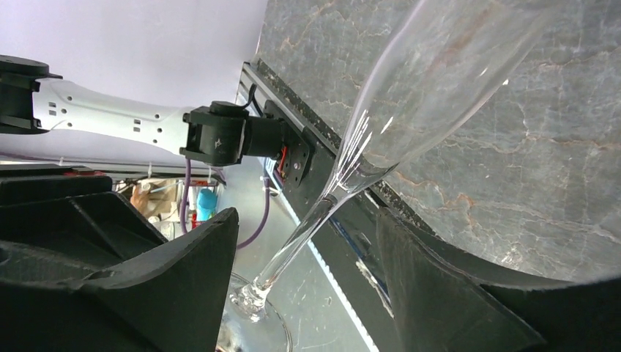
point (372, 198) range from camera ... 33 centimeters
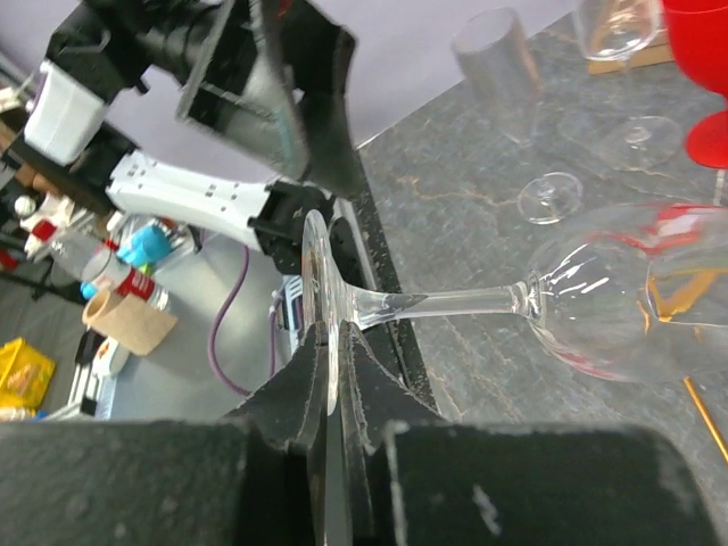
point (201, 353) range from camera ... 69 centimeters
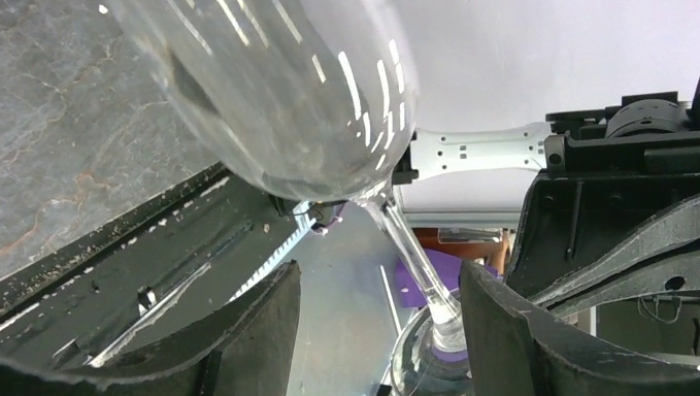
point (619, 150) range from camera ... 21 centimeters
